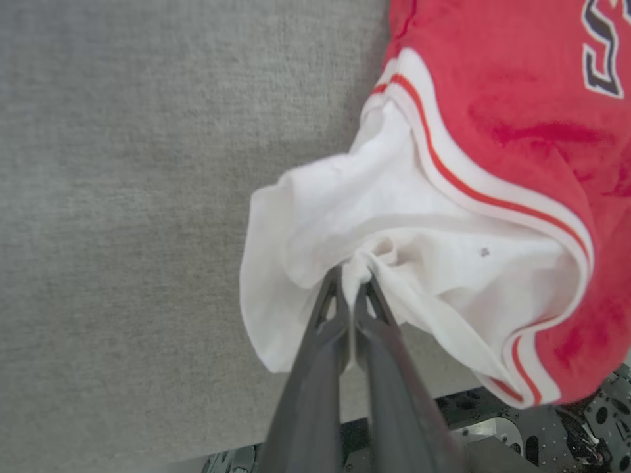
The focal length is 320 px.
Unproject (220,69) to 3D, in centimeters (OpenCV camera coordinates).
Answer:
(-2.9, -5.1, 10.1)

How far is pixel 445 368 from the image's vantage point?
142 mm

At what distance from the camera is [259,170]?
10.7cm

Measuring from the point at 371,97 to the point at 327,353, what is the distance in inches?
3.14

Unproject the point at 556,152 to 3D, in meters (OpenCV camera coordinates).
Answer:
(0.090, -0.032, 0.110)

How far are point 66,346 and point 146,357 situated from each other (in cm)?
2.5

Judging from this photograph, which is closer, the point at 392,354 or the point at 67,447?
the point at 392,354

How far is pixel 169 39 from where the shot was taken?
0.321 feet

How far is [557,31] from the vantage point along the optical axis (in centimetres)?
11.1

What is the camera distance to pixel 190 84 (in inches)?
3.96

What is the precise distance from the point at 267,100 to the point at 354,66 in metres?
0.03

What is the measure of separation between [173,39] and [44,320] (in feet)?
0.32

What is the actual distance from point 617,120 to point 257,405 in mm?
177

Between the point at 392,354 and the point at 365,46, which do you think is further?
the point at 365,46

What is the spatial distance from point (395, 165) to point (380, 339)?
54 mm

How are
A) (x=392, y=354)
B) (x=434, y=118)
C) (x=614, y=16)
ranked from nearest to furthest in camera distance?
(x=392, y=354) → (x=434, y=118) → (x=614, y=16)

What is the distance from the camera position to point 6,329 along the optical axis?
0.359 ft

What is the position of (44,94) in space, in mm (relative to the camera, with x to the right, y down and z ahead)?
(-78, -41, 98)

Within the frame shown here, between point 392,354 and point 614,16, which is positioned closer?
point 392,354

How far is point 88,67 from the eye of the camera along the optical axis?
97mm

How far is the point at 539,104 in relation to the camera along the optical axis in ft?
0.35

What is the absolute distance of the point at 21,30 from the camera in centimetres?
9.4

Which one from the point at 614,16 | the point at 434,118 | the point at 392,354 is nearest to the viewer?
the point at 392,354
